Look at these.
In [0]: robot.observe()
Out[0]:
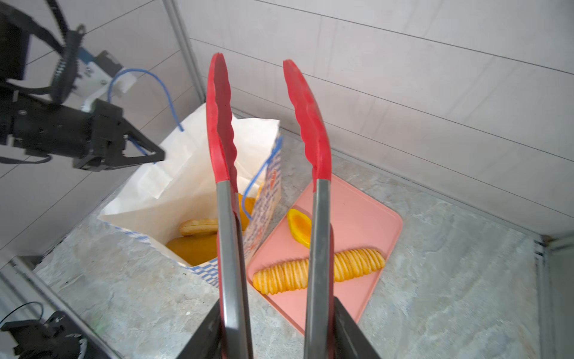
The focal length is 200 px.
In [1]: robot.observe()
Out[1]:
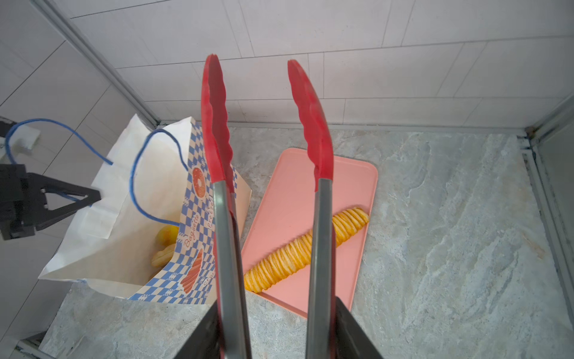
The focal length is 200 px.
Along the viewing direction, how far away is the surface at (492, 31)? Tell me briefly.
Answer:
The scene depth at the surface at (492, 31) is 36.9 cm.
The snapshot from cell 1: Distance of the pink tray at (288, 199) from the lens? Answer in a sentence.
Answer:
The camera's distance to the pink tray at (288, 199) comes out to 53.8 cm.
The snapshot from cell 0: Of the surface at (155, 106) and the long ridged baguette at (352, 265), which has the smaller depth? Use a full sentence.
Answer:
Between the surface at (155, 106) and the long ridged baguette at (352, 265), the lens is nearest to the long ridged baguette at (352, 265).
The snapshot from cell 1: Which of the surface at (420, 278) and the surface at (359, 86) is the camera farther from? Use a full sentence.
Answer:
As for the surface at (420, 278) and the surface at (359, 86), the farther away is the surface at (359, 86).
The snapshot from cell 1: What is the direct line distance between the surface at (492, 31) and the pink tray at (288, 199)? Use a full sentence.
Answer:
A string stretched from the surface at (492, 31) to the pink tray at (288, 199) would measure 49.7 cm.
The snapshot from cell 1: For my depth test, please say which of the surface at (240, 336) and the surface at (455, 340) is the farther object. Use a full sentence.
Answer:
When the surface at (240, 336) and the surface at (455, 340) are compared by camera distance, the farther is the surface at (455, 340).
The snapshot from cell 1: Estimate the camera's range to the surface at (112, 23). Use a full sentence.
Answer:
The estimated depth of the surface at (112, 23) from the camera is 51.4 cm.
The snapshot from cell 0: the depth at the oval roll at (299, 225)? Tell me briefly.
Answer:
The depth of the oval roll at (299, 225) is 51.1 cm.
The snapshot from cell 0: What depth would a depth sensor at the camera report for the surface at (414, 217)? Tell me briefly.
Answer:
The surface at (414, 217) sits 55.9 cm from the camera.
